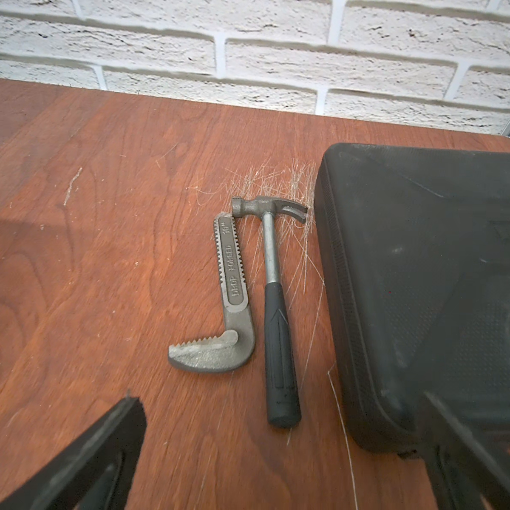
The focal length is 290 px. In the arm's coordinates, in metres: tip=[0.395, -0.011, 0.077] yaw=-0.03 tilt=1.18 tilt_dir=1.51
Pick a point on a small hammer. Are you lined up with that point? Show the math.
Small hammer: at (272, 282)
Going straight down, the gripper lands at: (274, 449)
Gap right in the image ≈ -0.005 m
Gap up in the image ≈ 0.086 m
Image right, in the arm's axes = (cos(yaw), sin(yaw)) = (cos(-0.03), sin(-0.03)) = (1.000, -0.030)
Image up, in the arm's axes = (-sin(yaw), cos(yaw)) = (0.030, 1.000)
Move = gap right × image right + gap up × image up = -0.005 × (1.000, -0.030) + 0.086 × (0.030, 1.000) = (-0.002, 0.086) m
Target = tip + move = (0.395, -0.011) + (-0.002, 0.086) = (0.393, 0.075) m
Length of the move = √((-0.002)² + 0.086²) = 0.086 m
Lined up (within 0.02 m)? 0.086 ≥ 0.02, so no
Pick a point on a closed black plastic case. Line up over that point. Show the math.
Closed black plastic case: at (506, 265)
Going straight down, the gripper lands at: (274, 449)
Gap right in the image ≈ 0.121 m
Gap up in the image ≈ 0.073 m
Image right, in the arm's axes = (cos(yaw), sin(yaw)) = (cos(-0.03), sin(-0.03)) = (1.000, -0.030)
Image up, in the arm's axes = (-sin(yaw), cos(yaw)) = (0.030, 1.000)
Move = gap right × image right + gap up × image up = 0.121 × (1.000, -0.030) + 0.073 × (0.030, 1.000) = (0.123, 0.069) m
Target = tip + move = (0.395, -0.011) + (0.123, 0.069) = (0.518, 0.058) m
Length of the move = √(0.123² + 0.069²) = 0.141 m
Already lined up (within 0.02 m)? 0.141 ≥ 0.02, so no
